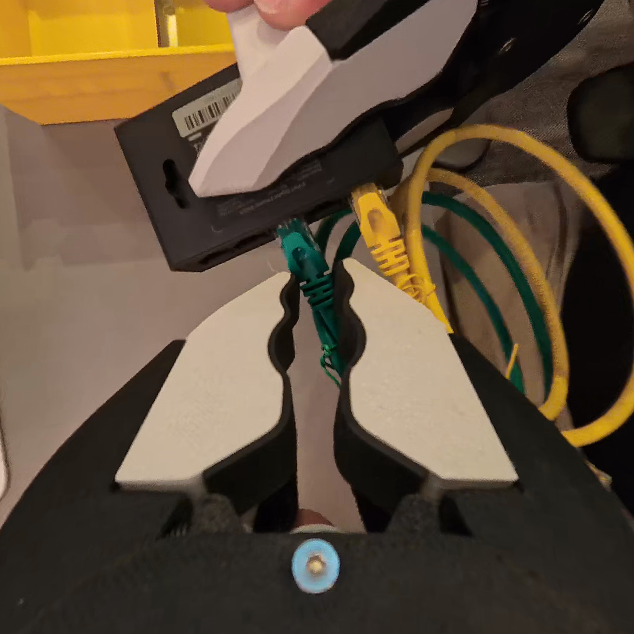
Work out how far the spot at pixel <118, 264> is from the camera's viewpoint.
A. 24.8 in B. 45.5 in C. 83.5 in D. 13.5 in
D. 13.5 in
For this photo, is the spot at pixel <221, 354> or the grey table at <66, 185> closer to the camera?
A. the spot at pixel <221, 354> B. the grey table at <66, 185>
A. the spot at pixel <221, 354>
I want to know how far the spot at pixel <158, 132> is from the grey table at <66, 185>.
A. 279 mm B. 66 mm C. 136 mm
A. 279 mm
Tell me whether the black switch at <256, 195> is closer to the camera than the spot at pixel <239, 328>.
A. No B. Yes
A. No
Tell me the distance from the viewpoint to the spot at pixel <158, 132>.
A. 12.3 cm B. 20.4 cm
A. 12.3 cm
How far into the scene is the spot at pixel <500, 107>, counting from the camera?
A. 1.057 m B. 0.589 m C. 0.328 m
A. 1.057 m
